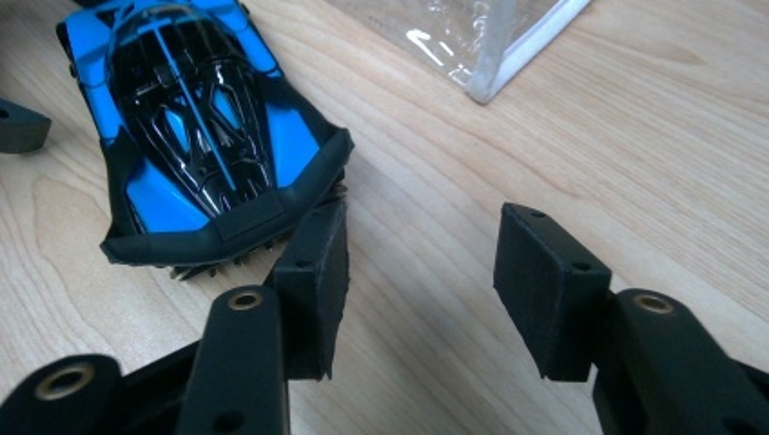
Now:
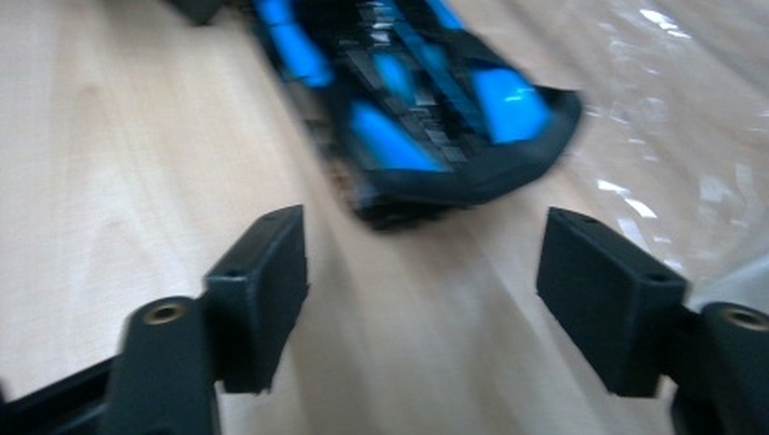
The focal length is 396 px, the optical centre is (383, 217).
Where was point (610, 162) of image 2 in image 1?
[408, 17]
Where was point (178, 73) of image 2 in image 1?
[47, 64]
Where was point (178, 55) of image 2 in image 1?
[41, 51]
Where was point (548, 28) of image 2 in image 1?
out of view
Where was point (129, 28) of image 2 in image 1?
out of view
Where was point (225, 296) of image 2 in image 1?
on the gripper
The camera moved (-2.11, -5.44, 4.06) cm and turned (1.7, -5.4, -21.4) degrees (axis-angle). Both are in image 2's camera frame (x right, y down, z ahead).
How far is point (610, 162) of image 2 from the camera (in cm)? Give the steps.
Match in image 1: (408, 17)
Lens distortion: small
Corrected for the turn = (408, 17) rotated by (-1.7, 5.4, 21.4) degrees = (514, 57)
Disparity in y = 57 - 162 = -105 px
Pixels from centre = 57 - 217 = -160 px
Depth = (focal length × move down - pixels from centre × move ahead) / disparity = (396 × (-5.44) - (-160) × 4.06) / (-105) = (-2154.24 - (-649.6)) / (-105) = -1504.64 / (-105) = 14.3 cm
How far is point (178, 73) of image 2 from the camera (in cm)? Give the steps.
Match in image 1: (47, 64)
Lens distortion: small
Corrected for the turn = (47, 64) rotated by (-1.7, 5.4, 21.4) degrees = (179, -10)
Disparity in y = -10 - 73 = -83 px
Pixels from centre = -10 - 217 = -227 px
Depth = (focal length × move down - pixels from centre × move ahead) / disparity = (396 × (-5.44) - (-227) × 4.06) / (-83) = (-2154.24 - (-921.62)) / (-83) = -1232.62 / (-83) = 14.9 cm
